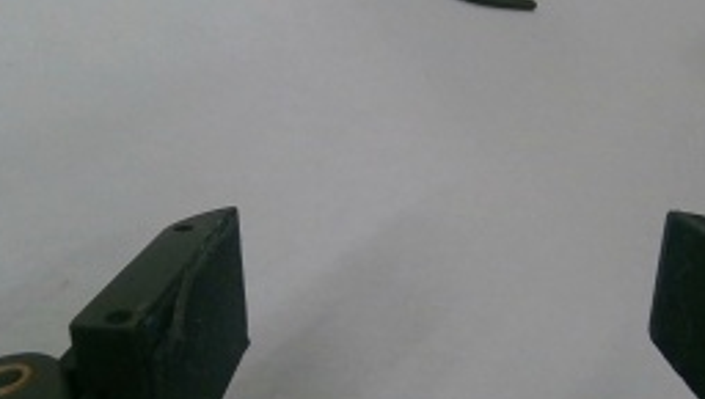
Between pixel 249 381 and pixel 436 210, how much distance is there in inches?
2.88

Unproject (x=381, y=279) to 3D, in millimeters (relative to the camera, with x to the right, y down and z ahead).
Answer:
(8, 21, 157)

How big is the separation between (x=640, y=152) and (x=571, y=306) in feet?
0.255

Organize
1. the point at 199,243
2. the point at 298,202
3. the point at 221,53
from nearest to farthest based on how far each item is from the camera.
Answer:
1. the point at 199,243
2. the point at 298,202
3. the point at 221,53

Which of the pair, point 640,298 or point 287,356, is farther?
point 640,298

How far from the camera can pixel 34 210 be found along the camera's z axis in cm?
14.4

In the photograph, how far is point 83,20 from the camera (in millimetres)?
180

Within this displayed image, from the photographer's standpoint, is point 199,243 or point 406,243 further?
point 406,243

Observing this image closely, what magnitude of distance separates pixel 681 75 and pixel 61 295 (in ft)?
0.798

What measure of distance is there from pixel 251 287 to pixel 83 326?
8.3cm

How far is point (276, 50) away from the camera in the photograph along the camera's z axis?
0.193 m

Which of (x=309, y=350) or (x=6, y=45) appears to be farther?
(x=6, y=45)

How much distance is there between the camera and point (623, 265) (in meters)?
0.182

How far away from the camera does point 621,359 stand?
163 millimetres

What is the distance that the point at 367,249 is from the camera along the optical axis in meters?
0.162

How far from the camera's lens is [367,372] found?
0.142 metres

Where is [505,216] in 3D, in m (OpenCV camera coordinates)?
(0.047, 0.005, 0.180)

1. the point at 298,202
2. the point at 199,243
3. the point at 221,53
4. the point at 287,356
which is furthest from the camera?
the point at 221,53

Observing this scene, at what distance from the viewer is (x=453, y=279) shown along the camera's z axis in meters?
0.163

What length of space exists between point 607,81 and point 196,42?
153 mm

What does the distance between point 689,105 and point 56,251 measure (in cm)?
23.2

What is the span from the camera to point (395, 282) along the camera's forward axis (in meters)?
0.158

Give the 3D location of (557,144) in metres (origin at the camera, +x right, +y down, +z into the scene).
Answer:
(0.071, -0.019, 0.204)
